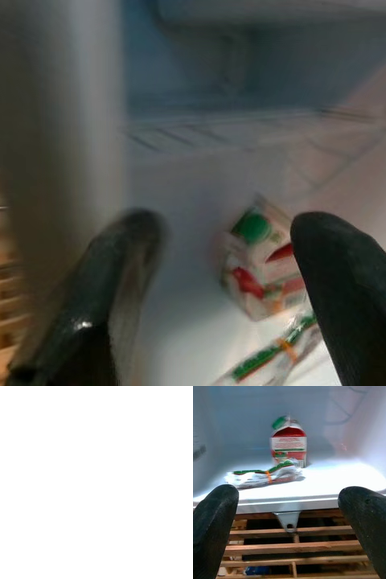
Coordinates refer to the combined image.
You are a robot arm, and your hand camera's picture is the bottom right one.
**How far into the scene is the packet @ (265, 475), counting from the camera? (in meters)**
approximately 0.292 meters

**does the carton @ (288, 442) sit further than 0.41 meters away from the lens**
no

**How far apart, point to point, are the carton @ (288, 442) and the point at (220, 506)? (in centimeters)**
approximately 26.1 centimeters

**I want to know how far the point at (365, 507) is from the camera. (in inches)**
approximately 3.1 inches

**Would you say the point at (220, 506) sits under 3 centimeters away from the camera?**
no

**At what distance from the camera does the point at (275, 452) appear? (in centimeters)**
approximately 32.2 centimeters

